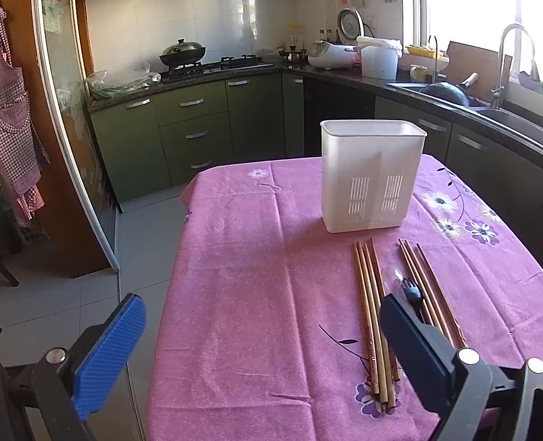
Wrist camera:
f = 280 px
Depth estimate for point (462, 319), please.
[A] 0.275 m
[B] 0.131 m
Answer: [A]
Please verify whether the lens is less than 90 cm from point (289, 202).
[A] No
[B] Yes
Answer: [B]
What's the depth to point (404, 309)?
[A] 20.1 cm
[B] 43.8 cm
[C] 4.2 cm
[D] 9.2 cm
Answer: [D]
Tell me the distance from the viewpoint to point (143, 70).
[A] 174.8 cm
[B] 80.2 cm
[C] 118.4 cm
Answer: [A]
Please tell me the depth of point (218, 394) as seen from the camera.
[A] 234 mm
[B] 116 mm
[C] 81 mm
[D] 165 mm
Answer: [A]
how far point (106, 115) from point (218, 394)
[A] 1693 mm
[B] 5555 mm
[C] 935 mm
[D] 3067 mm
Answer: [A]
